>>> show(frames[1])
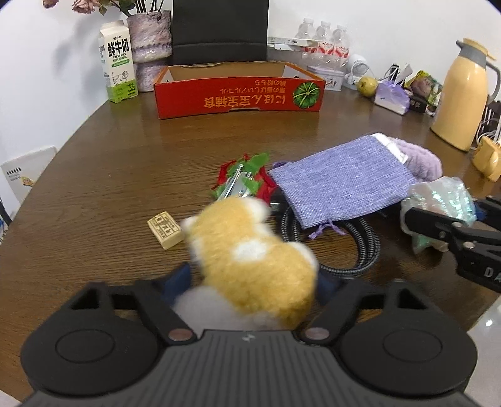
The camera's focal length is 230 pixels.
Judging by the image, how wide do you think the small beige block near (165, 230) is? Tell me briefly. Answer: It measures about 2.3 cm.
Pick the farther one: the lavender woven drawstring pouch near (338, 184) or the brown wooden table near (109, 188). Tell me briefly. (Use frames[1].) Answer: Probably the brown wooden table.
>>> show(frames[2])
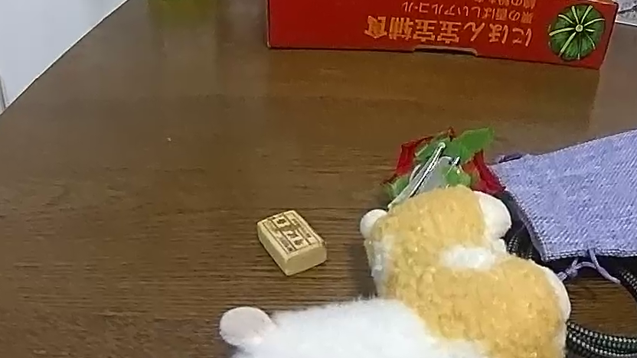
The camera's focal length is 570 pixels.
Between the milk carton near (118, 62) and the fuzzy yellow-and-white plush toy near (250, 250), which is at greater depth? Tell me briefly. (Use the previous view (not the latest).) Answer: The milk carton is further.
